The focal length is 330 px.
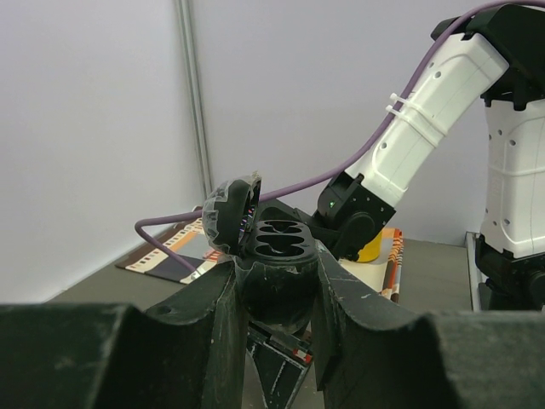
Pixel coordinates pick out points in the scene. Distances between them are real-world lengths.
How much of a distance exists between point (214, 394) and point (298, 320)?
0.046m

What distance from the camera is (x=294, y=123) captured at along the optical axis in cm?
86.8

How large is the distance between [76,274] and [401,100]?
0.713 m

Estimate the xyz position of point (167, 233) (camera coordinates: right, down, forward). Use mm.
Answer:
(-283, 74, 858)

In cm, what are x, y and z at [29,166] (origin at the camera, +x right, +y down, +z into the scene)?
(-45.0, -7.0, 59.7)

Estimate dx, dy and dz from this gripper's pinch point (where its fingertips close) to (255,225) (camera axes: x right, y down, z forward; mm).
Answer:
(-10, -11, -13)

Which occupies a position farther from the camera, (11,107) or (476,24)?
(11,107)

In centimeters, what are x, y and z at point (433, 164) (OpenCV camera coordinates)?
(36.0, -9.2, 75.9)

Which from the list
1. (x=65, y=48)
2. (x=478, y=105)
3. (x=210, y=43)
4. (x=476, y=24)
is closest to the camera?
(x=476, y=24)

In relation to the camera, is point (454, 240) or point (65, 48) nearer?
point (65, 48)

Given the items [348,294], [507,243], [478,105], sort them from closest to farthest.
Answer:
[348,294], [507,243], [478,105]

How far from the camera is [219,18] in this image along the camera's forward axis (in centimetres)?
85.5

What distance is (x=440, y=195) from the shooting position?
77.6 centimetres

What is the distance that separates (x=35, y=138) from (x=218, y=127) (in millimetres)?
472

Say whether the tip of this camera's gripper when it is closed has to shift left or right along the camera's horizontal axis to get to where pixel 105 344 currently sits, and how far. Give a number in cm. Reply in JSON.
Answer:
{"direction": "left", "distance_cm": 1.8}

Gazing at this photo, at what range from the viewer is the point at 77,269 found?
706 mm

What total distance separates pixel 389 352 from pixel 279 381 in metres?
0.360

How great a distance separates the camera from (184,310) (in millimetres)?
74

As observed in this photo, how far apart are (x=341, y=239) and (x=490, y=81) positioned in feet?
0.695

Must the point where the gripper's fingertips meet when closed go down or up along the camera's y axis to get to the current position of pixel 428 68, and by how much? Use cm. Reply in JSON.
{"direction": "up", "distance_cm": 15.9}

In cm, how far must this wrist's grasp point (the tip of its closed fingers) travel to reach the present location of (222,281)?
5.6

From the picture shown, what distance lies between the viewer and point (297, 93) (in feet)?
2.748

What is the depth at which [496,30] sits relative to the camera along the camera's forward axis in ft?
0.968

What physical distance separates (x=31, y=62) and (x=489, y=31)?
691 mm

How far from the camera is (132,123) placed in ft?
2.587

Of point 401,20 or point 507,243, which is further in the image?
point 401,20

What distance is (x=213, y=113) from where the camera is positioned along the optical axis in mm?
963
